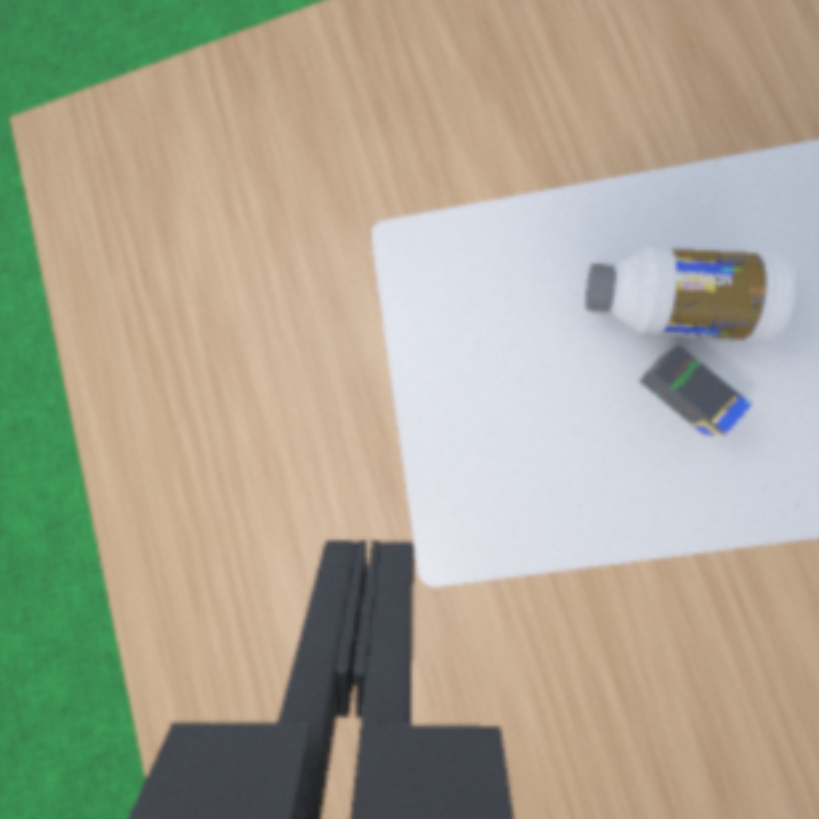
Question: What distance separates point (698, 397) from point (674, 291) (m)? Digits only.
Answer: 0.063

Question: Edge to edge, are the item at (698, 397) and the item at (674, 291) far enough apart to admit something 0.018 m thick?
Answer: no

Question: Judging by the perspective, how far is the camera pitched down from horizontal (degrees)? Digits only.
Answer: 82

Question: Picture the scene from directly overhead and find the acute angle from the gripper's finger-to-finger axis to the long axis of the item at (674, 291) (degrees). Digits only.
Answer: 5

